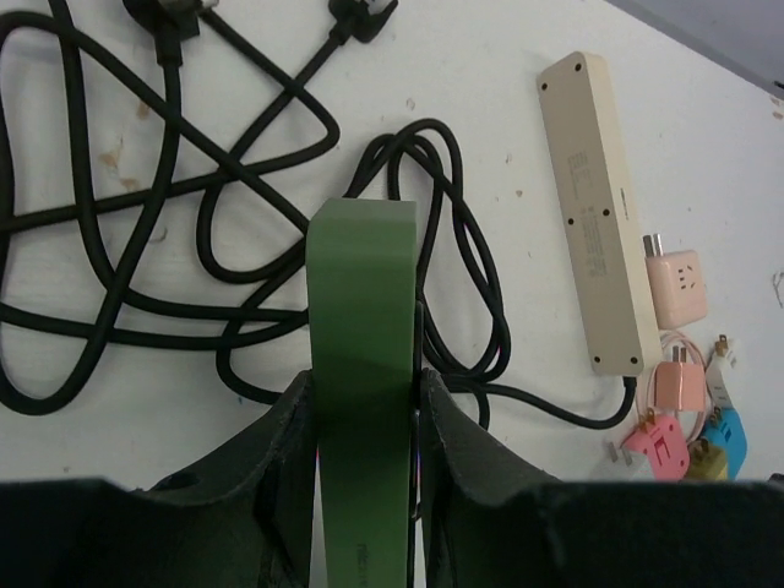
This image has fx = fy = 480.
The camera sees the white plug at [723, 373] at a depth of 47 cm.
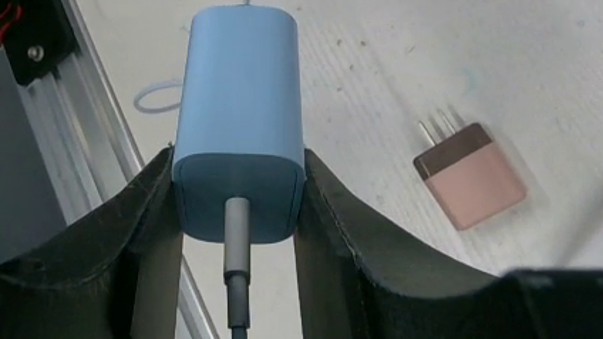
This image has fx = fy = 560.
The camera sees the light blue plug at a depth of 13 cm.
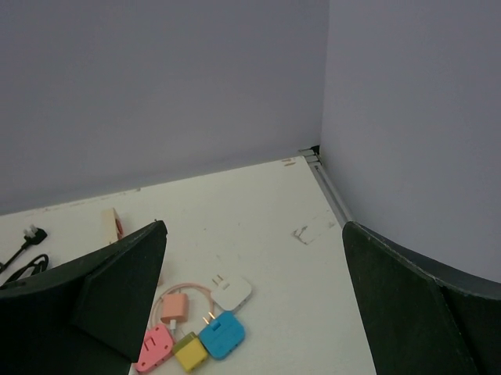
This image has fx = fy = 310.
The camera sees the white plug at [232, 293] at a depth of 56 cm.
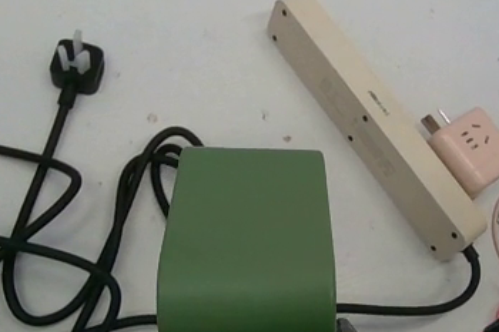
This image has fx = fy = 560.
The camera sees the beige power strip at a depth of 43 cm.
